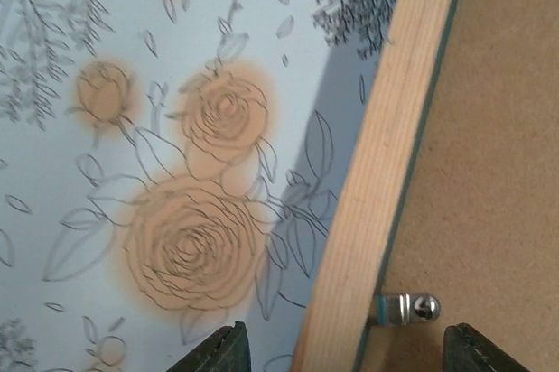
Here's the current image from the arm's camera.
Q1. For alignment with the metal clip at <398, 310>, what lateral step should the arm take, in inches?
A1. 0.6 in right

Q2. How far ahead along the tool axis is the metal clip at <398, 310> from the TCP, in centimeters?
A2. 1.0 cm

